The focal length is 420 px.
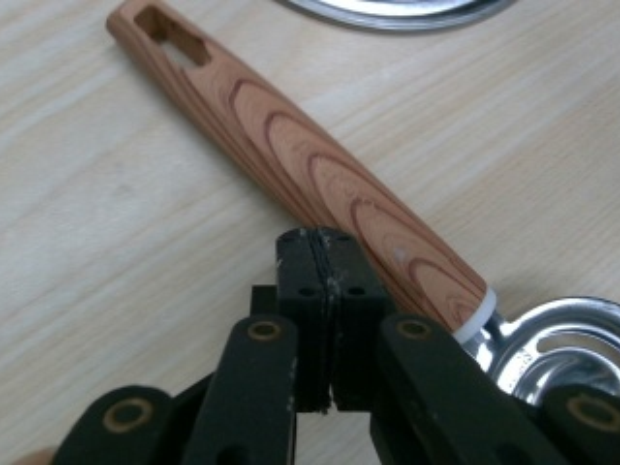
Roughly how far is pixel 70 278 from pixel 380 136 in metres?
0.096

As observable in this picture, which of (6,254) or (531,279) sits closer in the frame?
(6,254)

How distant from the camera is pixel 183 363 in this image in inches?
4.37

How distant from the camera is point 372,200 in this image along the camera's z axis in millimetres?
108

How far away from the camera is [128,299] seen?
109 millimetres

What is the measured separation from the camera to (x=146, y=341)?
10.9cm

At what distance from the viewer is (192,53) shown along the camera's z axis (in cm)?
11.6

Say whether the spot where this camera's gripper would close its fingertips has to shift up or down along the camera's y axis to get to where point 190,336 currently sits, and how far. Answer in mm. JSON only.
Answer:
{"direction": "down", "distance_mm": 21}

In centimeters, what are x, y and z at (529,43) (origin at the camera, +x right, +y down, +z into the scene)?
(7.2, -6.2, 14.3)

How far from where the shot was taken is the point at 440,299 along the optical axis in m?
0.107

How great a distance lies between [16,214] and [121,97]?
42 mm

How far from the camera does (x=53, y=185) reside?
0.107m

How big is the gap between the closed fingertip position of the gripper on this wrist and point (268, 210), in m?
0.020

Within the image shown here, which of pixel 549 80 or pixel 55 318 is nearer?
pixel 55 318

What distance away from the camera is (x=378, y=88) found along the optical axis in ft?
0.427

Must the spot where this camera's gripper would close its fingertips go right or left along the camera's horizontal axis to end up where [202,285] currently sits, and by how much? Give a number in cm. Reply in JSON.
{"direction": "left", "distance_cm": 3.1}

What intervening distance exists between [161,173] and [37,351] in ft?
0.185

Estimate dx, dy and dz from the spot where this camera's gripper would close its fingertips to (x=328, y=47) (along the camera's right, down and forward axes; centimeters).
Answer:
(0.4, -6.4, 1.4)

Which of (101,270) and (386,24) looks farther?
(386,24)

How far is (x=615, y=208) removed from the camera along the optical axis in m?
0.145

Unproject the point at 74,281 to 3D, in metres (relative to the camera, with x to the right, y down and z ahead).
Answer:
(-0.062, 0.013, 0.106)

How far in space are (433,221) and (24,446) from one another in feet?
0.417

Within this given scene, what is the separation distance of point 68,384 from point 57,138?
0.214 feet

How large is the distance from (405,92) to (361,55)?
18mm

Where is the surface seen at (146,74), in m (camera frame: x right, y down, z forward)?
(-0.046, -0.044, 0.115)
